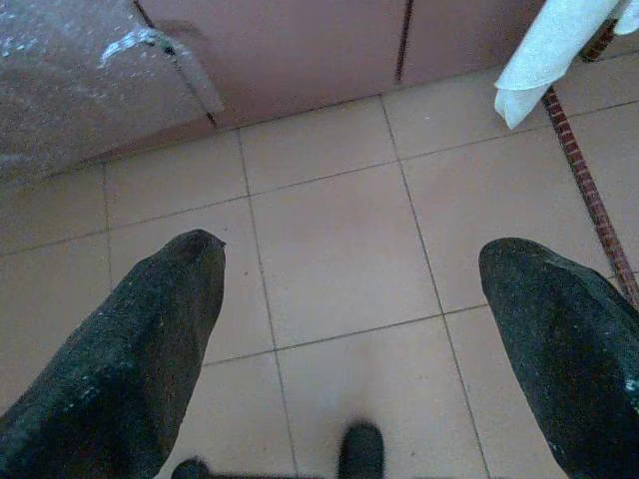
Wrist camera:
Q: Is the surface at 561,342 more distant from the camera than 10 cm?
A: Nope
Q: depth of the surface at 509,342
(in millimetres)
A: Roughly 89 mm.
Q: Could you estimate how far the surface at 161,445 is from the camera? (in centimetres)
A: 7 cm.
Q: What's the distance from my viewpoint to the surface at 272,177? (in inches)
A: That's 32 in.
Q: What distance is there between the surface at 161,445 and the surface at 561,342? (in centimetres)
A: ~7 cm
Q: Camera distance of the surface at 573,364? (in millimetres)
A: About 66 mm.
